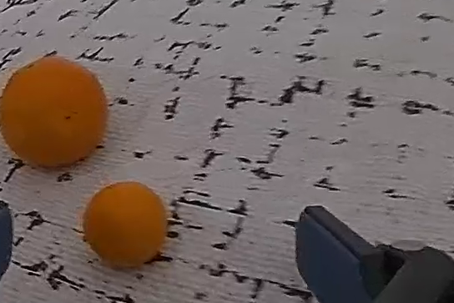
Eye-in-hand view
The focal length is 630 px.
Question: Find the distance between the small orange at x=125, y=224 and the camera.
Answer: approximately 17 centimeters

Question: What depth would a depth sensor at the camera report for the large orange at x=52, y=109?
Answer: approximately 21 centimeters

Question: Check whether the width of the small orange at x=125, y=224 is under 1 centimeter.
Answer: no

